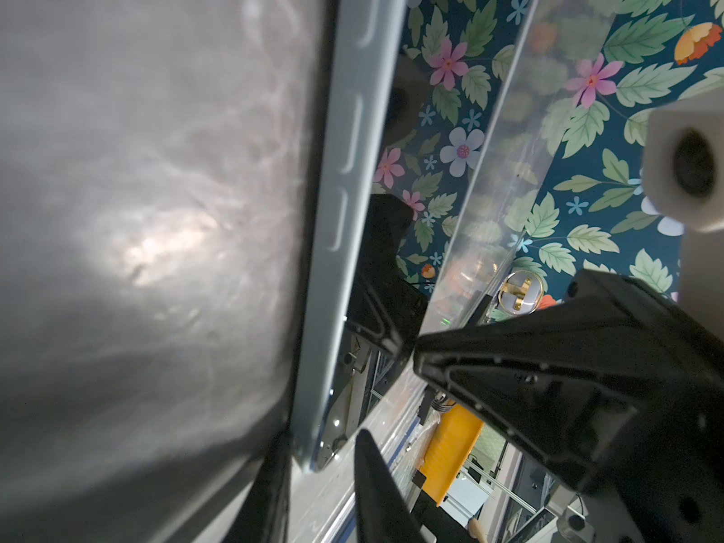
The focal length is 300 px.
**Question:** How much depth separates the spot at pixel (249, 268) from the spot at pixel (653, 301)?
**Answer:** 57 millimetres.

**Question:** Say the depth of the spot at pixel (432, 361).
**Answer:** 124 millimetres.

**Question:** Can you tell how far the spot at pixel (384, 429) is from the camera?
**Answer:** 229 millimetres.

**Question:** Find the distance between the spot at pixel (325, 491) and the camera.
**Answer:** 164 millimetres.

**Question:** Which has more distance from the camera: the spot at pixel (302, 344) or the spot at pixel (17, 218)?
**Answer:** The spot at pixel (302, 344).

